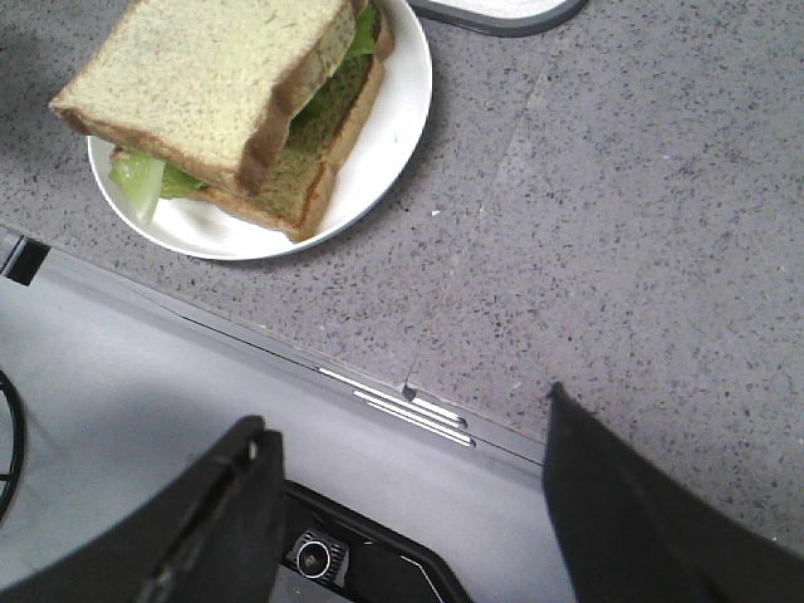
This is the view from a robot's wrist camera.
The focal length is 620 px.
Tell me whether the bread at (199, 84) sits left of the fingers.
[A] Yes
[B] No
[A]
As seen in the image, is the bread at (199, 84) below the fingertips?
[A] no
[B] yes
[A]
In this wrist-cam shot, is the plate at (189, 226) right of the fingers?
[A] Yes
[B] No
[B]
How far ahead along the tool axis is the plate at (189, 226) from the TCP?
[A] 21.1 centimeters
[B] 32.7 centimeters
[A]
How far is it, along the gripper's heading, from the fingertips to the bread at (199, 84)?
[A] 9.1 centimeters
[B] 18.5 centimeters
[B]
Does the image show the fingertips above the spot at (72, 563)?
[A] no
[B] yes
[B]
